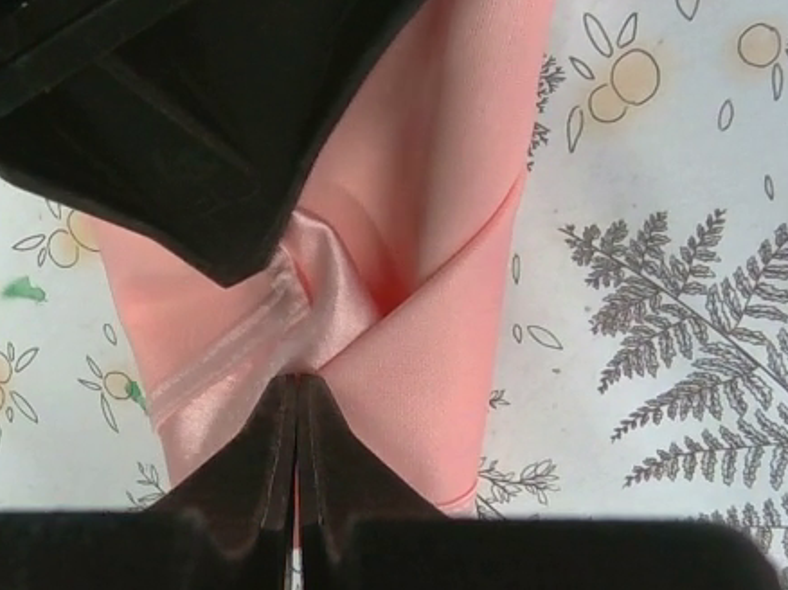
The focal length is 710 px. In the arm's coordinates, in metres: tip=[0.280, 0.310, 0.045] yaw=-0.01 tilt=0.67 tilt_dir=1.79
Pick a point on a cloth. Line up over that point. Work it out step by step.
Cloth: at (378, 295)
Spot straight below the gripper: (321, 352)
Offset right in the image ≈ 0.015 m
Offset up in the image ≈ 0.018 m
Image right, in the arm's axes = (cos(yaw), sin(yaw)) = (cos(-0.01), sin(-0.01)) = (1.000, -0.010)
Image up, in the arm's axes = (-sin(yaw), cos(yaw)) = (0.010, 1.000)
Move = offset right × image right + offset up × image up = 0.015 × (1.000, -0.010) + 0.018 × (0.010, 1.000) = (0.015, 0.018) m
New position = tip + move = (0.280, 0.310) + (0.015, 0.018) = (0.295, 0.328) m
Length of the move = √(0.015² + 0.018²) = 0.023 m
Lined up before the move (within 0.02 m)? 0.023 ≥ 0.02, so no
